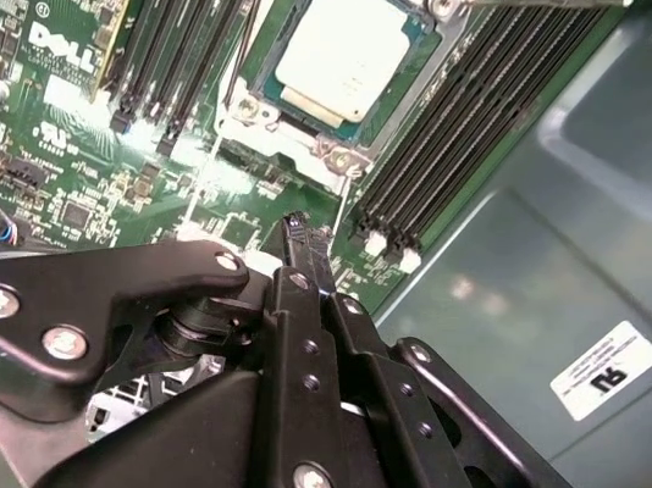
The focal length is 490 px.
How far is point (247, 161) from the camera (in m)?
0.220
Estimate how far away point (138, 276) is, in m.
0.095
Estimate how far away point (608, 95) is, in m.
0.188
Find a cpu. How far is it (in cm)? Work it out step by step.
Position in the image: (353, 56)
Endpoints: (297, 28), (390, 81)
Size in pixels = sqrt((390 - 297)^2 + (81 - 28)^2) = 107 px
Real size ≈ 4.3 cm
Depth = focal length * real size / size in pixels = 490 * 4.3 / 107 = 19.7 cm
